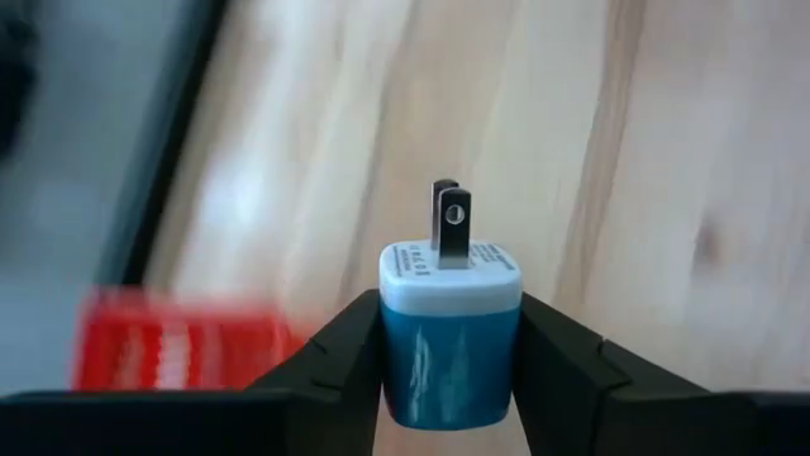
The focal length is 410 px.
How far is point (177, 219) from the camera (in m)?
0.25
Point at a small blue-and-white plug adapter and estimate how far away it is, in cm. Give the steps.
Location: (451, 332)
Opposite edges: (381, 309), (520, 301)
Apparent span = sqrt((520 - 381)^2 + (309 - 301)^2) = 139 px
Actual span: about 2.7 cm
Distance from the camera = focal length * actual span / apparent span = 410 * 2.7 / 139 = 8.0 cm
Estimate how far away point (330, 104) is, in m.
0.22
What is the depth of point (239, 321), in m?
0.16
